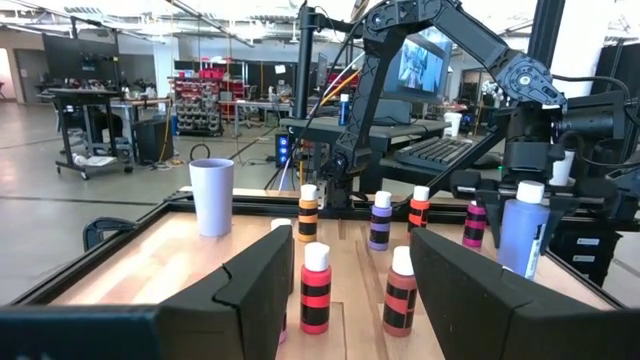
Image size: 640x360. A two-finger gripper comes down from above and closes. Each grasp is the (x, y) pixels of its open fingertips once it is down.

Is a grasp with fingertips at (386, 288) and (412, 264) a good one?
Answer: Yes

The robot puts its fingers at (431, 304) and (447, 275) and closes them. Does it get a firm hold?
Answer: No

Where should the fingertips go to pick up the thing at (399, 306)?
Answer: [[385, 269], [415, 285]]

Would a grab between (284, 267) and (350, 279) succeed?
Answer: Yes

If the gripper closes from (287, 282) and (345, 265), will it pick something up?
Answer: Yes

